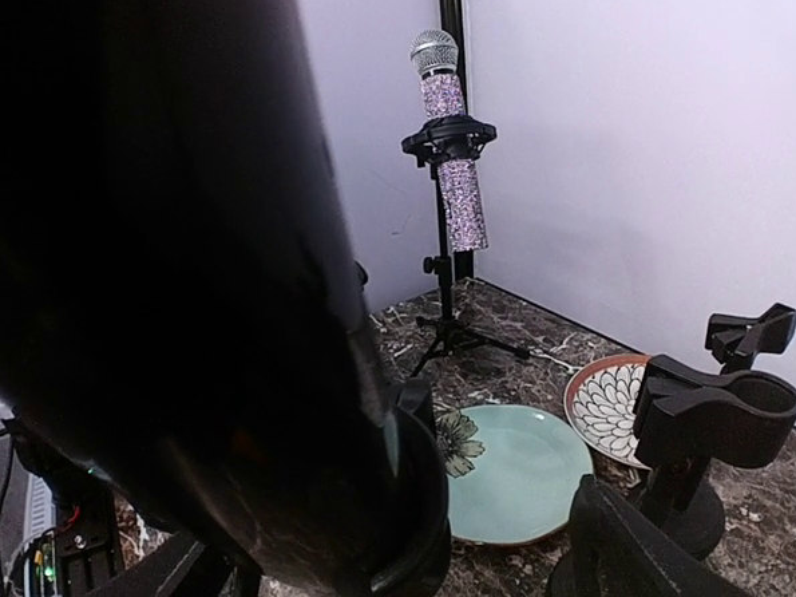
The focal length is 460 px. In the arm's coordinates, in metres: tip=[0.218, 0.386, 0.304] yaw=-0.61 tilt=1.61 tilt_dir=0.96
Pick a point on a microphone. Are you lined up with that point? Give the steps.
Microphone: pixel (432, 51)
Spot straight below the gripper: below the picture
Error right in the picture ≈ 0.020 m
Error up in the picture ≈ 0.415 m
Picture right, in the arm's axes = (cos(yaw), sin(yaw)) = (cos(-0.61), sin(-0.61)) = (0.820, -0.573)
Picture up, in the arm's axes = (-sin(yaw), cos(yaw)) = (0.573, 0.820)
Move = error right × picture right + error up × picture up = 0.020 × (0.820, -0.573) + 0.415 × (0.573, 0.820) = (0.254, 0.329) m
New position = tip + move = (0.218, 0.386) + (0.254, 0.329) = (0.472, 0.715) m
Distance to move = √(0.254² + 0.329²) = 0.416 m
Lined up (within 0.02 m)? 0.416 ≥ 0.02, so no
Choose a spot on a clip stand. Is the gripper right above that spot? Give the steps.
Clip stand: pixel (456, 135)
Spot straight below the gripper: below the picture
Error right in the picture ≈ 0.038 m
Error up in the picture ≈ 0.383 m
Picture right, in the arm's axes = (cos(yaw), sin(yaw)) = (cos(-0.61), sin(-0.61)) = (0.820, -0.573)
Picture up, in the arm's axes = (-sin(yaw), cos(yaw)) = (0.573, 0.820)
Move = error right × picture right + error up × picture up = 0.038 × (0.820, -0.573) + 0.383 × (0.573, 0.820) = (0.251, 0.292) m
New position = tip + move = (0.218, 0.386) + (0.251, 0.292) = (0.469, 0.678) m
Distance to move = √(0.251² + 0.292²) = 0.385 m
Lined up (within 0.02 m)? 0.385 ≥ 0.02, so no
